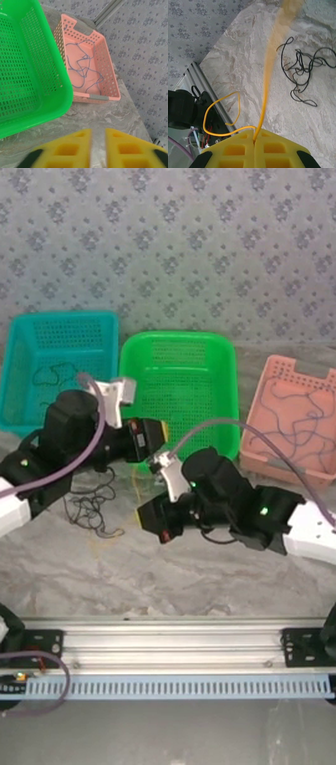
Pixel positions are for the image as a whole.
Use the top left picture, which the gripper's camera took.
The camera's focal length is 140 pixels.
1. I need the approach-axis distance from the fingertips to the pink basket located at (x=110, y=70). (Unit: inches) Return JSON.
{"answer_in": 16.9}
2. left or right of the jaws: the pink basket located at (x=110, y=70)
Return JSON.
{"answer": "right"}
